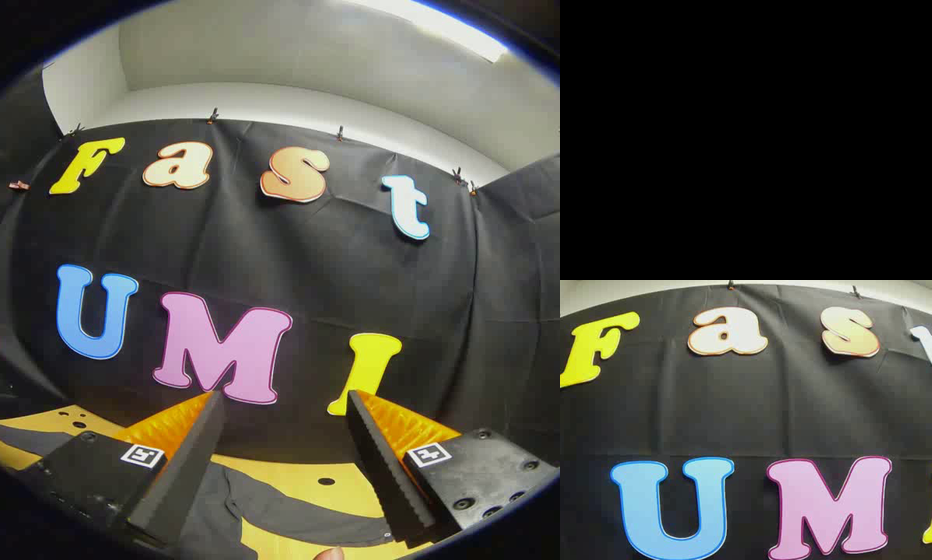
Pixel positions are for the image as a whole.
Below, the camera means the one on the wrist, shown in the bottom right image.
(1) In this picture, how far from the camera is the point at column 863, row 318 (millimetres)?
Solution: Around 781 mm
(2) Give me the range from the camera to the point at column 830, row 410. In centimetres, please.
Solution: Around 67.5 cm
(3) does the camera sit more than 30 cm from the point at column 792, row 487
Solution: Yes
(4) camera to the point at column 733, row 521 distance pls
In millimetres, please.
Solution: Around 590 mm
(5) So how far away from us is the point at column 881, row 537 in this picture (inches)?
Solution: Around 22.3 in
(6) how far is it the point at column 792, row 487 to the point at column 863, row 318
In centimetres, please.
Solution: Around 72.2 cm
